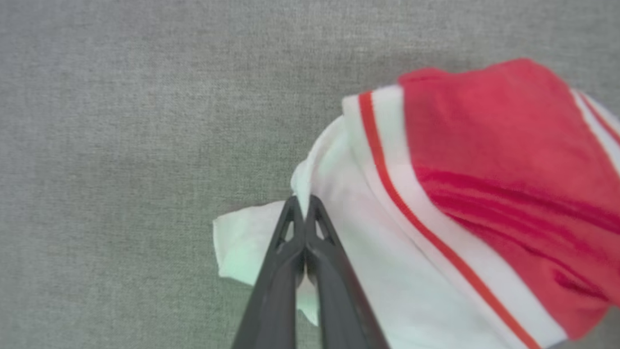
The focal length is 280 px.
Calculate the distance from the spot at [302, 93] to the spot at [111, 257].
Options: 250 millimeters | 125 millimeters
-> 125 millimeters
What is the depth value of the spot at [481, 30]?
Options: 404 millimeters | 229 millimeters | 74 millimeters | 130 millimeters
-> 130 millimeters
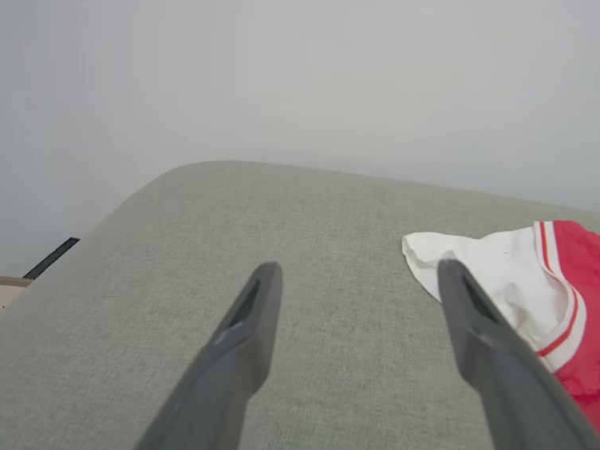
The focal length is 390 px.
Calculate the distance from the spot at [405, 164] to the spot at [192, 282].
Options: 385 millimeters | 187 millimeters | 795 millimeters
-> 385 millimeters
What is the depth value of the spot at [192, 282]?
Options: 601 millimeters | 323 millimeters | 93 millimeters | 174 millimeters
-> 323 millimeters
